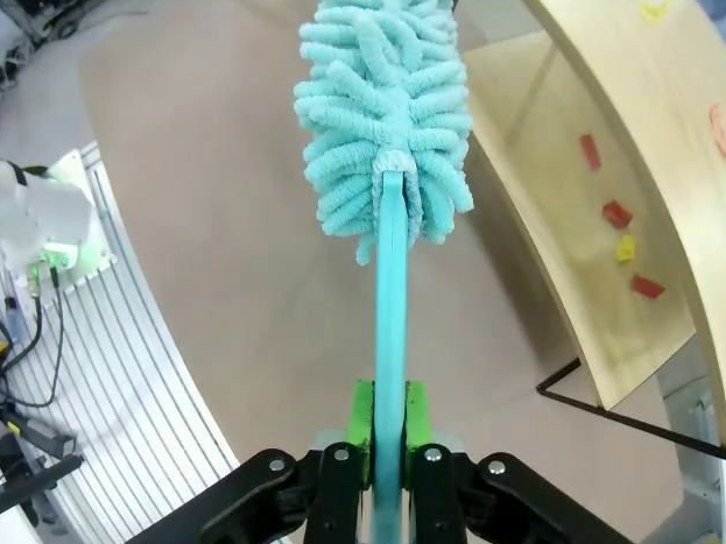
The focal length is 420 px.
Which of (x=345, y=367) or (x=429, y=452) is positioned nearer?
(x=429, y=452)

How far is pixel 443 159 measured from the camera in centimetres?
13.1

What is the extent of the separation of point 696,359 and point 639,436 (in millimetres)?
1353

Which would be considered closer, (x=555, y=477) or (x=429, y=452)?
(x=429, y=452)

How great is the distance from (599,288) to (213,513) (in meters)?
0.399

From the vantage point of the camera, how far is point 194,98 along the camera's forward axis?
53.1 cm

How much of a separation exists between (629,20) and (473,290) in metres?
0.381

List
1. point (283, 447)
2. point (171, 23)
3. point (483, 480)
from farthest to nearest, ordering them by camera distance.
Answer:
1. point (171, 23)
2. point (283, 447)
3. point (483, 480)

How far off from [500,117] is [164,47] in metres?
0.506

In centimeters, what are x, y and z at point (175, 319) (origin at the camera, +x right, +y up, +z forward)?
(-24.2, -6.1, 50.4)

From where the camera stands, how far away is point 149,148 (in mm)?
521

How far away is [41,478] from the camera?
40.5cm

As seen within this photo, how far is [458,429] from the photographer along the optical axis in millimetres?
513

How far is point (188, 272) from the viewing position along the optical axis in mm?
511

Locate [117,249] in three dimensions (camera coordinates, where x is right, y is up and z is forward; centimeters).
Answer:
(-42.6, 4.1, 64.5)

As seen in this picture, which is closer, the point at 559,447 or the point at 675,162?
the point at 675,162

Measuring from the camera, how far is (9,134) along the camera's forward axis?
136.5cm

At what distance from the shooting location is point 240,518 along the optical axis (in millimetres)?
86

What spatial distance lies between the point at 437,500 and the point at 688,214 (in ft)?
0.735

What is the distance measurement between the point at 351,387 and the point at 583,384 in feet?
1.079

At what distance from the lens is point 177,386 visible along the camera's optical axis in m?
0.632

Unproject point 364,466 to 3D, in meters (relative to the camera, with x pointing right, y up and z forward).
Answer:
(0.000, -0.053, 0.106)

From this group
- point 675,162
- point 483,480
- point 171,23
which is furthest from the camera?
point 171,23
